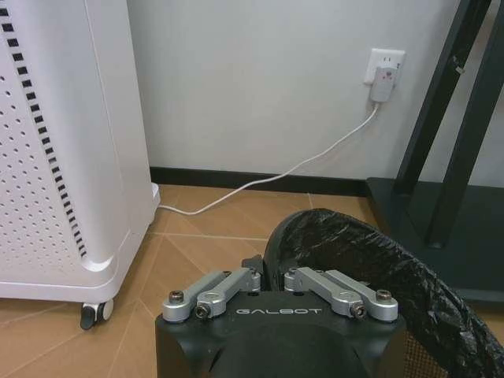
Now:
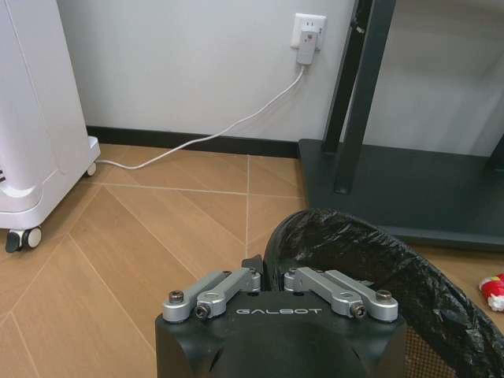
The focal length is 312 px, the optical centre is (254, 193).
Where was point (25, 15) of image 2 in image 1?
[111, 74]
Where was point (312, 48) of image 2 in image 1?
[390, 85]
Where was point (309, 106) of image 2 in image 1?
[379, 144]
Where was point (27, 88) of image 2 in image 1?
[110, 151]
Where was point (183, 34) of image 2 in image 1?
[249, 73]
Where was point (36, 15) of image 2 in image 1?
[119, 71]
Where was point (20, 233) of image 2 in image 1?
[96, 307]
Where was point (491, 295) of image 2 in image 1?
out of view
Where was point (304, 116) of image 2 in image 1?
[372, 153]
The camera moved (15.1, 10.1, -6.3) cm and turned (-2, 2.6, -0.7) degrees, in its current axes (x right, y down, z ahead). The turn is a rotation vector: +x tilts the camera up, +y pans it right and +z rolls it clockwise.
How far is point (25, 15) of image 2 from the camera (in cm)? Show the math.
In image 1: (111, 74)
Lens distortion: small
Without the rotation = (111, 74) rotated by (2, -2.6, 0.7) degrees = (93, 57)
Parallax in x = 93 − 25 = 68 px
Pixels from centre = 93 − 254 = -161 px
Depth = (focal length × move right − pixels from centre × move ahead) ÷ parallax = (312 × 15.1 − (-161) × (-6.3)) ÷ 68 = (4711.2 − 1014.3) ÷ 68 = 3696.9 ÷ 68 = 54.4 cm
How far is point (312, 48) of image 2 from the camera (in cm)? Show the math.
In image 1: (390, 85)
Lens distortion: small
Without the rotation = (390, 85) rotated by (2, -2.6, 0.7) degrees = (376, 76)
Parallax in x = 376 − 312 = 64 px
Pixels from centre = 376 − 254 = 122 px
Depth = (focal length × move right − pixels from centre × move ahead) ÷ parallax = (312 × 15.1 − 122 × (-6.3)) ÷ 64 = (4711.2 − (-768.6)) ÷ 64 = 5479.8 ÷ 64 = 85.6 cm
